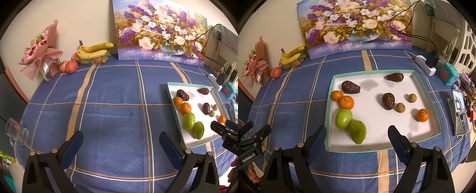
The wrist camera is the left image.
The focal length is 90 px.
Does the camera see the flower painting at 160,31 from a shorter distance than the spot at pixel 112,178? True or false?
False
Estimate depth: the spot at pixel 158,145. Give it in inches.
Roughly 7.9 in.
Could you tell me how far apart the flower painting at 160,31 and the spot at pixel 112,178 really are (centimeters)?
Roughly 60.8 cm.
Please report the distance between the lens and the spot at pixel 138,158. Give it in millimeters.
Its depth is about 188 mm.
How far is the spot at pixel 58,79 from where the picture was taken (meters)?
Its depth is about 0.414 m.
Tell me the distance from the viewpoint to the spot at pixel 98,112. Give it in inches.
10.8 in.
